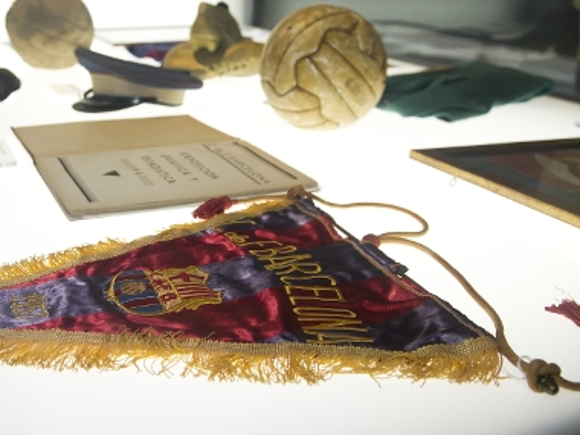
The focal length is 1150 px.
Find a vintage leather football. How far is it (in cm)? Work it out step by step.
Position in the image: (324, 67)
Endpoints: (272, 106), (374, 29)
Apparent span = sqrt((374 - 272)**2 + (106 - 29)**2) = 128 px
True span ~ 20.5 cm
Depth = focal length * true span / apparent span = 1150 * 20.5 / 128 = 184.2 cm
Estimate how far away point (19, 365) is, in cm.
120.3
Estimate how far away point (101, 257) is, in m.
1.375
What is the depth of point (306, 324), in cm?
124.7
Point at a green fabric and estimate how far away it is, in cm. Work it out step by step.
Position in the image: (460, 90)
Endpoints: (382, 98), (551, 83)
Apparent span = sqrt((551 - 382)**2 + (98 - 83)**2) = 170 px
True span ~ 32.6 cm
Depth = focal length * true span / apparent span = 1150 * 32.6 / 170 = 220.5 cm
